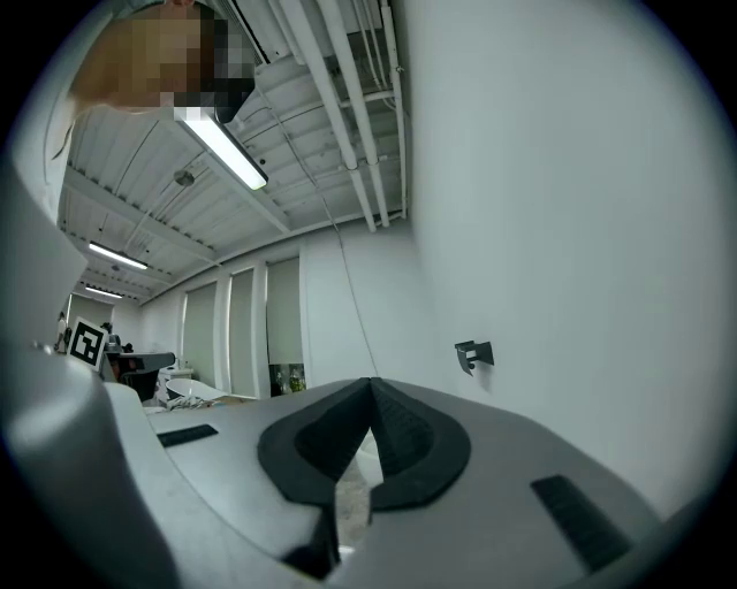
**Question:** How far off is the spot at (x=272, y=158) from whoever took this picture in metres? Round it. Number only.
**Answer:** 1.3

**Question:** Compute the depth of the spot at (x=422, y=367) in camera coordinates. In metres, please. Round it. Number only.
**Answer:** 1.7

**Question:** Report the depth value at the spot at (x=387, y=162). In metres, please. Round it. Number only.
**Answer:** 1.6

